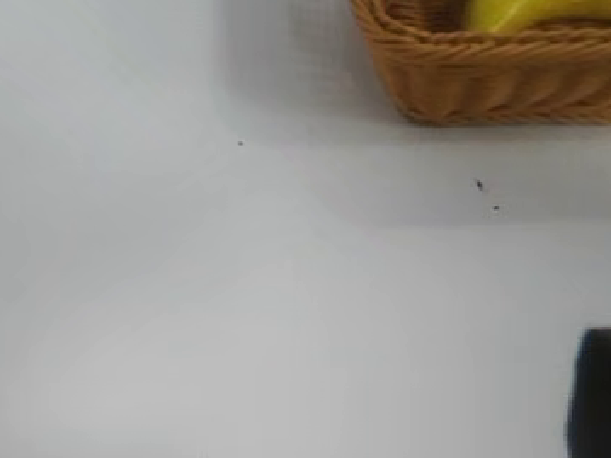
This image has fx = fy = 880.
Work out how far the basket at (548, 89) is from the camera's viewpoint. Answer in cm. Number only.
44.4
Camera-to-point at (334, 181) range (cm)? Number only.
45.9
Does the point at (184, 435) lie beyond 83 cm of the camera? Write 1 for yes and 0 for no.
0
